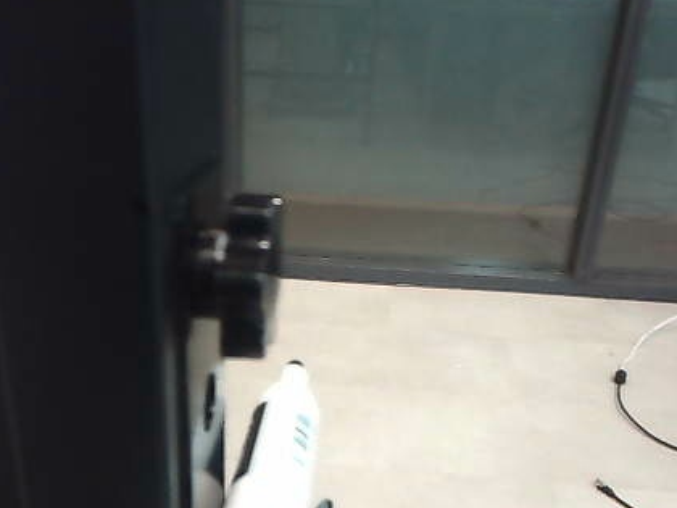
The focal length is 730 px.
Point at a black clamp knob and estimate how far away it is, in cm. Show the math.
Position in the image: (237, 257)
Edges: (231, 355), (242, 196)
Span in the image = √((242 - 231)² + (355 - 196)²) = 159 px
Real span ≈ 2.0 cm
Depth = focal length · real span / span in the image = 730 · 2.0 / 159 = 9.2 cm
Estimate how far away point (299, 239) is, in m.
2.150
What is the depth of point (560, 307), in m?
2.132
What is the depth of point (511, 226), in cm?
210.4
